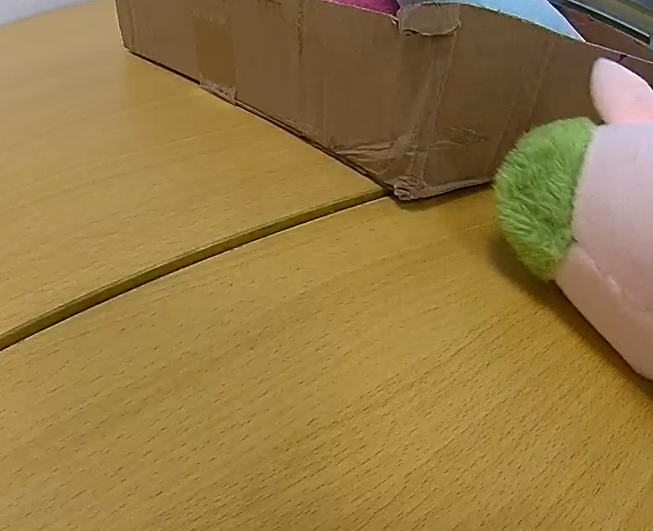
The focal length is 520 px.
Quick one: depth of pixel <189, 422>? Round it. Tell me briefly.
Pixel <189, 422> appears at a camera distance of 15 centimeters.

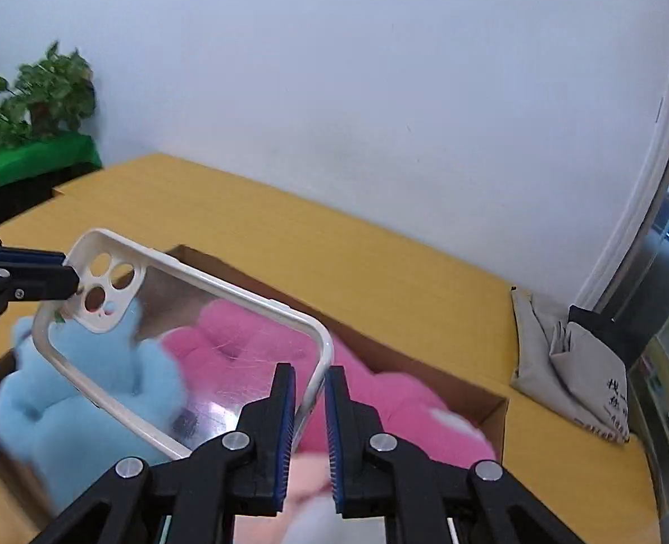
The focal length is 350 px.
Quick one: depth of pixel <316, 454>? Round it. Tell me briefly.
Pixel <316, 454> appears at a camera distance of 21 centimeters.

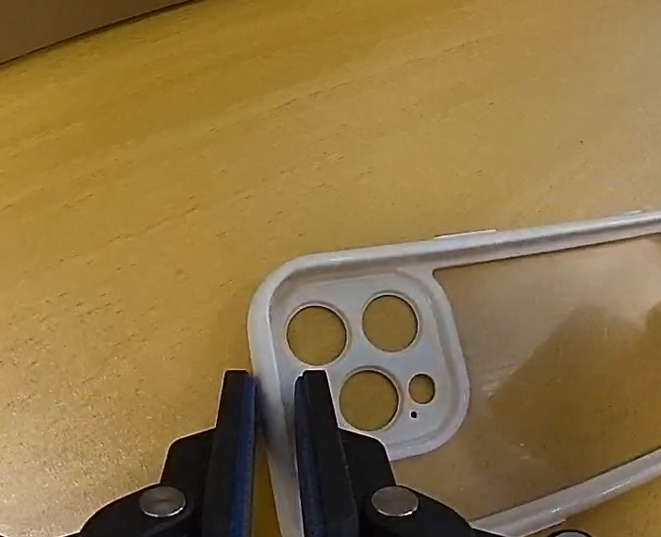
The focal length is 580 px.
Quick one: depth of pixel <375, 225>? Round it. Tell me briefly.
Pixel <375, 225> appears at a camera distance of 16 centimeters.

